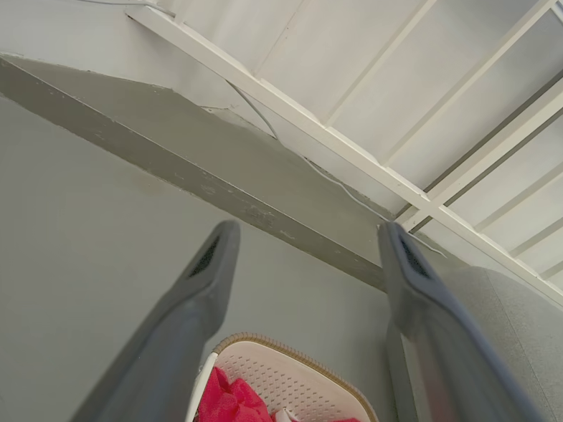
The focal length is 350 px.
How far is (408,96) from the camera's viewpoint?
1.01m

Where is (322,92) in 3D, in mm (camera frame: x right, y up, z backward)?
(120, 352, -1031)

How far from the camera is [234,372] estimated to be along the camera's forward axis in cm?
52.9

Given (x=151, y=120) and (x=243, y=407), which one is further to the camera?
(x=151, y=120)

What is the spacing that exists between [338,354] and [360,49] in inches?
30.88

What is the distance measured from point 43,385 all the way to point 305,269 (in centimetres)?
55.8

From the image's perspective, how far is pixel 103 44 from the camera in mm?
719

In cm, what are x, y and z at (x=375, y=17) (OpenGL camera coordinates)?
(24.5, 50.7, -90.2)

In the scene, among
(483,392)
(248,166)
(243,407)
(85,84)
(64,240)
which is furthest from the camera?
(248,166)

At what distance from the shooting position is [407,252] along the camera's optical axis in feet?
0.30

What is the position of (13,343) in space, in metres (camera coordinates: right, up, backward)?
(-0.339, -0.168, -0.442)

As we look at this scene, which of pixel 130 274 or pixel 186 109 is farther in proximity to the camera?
pixel 186 109

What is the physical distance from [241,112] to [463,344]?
102.9 centimetres

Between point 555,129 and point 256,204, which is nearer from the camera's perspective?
point 256,204

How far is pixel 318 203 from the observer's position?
0.96 metres

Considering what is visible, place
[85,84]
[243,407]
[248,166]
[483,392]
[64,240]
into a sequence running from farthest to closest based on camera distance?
[248,166]
[85,84]
[64,240]
[243,407]
[483,392]

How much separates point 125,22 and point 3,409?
68.0 cm

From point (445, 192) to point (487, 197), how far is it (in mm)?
317

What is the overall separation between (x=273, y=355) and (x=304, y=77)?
0.78 metres

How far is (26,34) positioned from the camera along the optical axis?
625 mm

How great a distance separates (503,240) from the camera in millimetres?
1119

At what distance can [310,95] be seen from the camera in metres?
1.04

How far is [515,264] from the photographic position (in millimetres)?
1082
